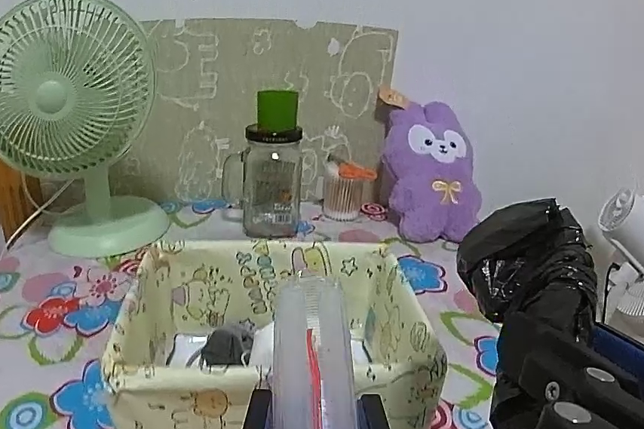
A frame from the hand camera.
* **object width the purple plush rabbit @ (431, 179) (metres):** 0.132
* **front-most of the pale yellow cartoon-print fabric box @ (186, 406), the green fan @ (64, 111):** pale yellow cartoon-print fabric box
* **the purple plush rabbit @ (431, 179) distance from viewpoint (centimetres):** 60.1
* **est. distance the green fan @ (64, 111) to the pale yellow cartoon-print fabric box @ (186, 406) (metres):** 0.343
